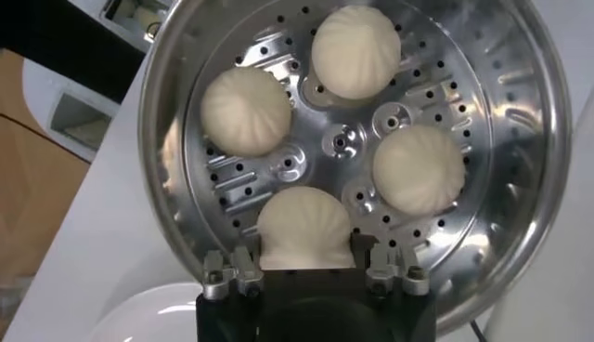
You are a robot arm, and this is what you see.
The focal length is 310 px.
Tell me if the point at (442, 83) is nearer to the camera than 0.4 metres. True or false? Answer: true
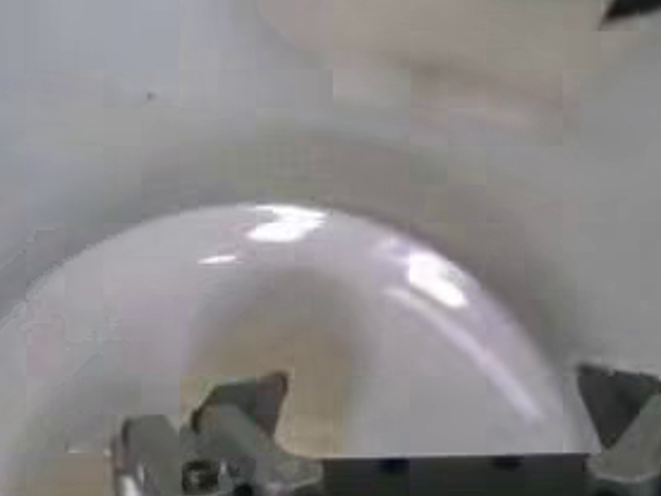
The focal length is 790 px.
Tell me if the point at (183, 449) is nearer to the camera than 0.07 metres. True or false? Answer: false
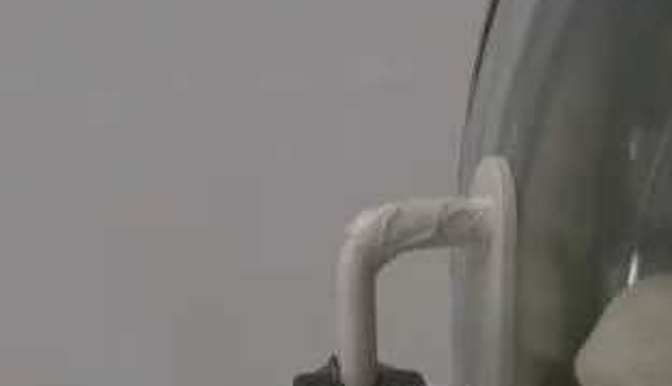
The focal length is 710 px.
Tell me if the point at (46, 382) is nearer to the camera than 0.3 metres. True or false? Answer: false
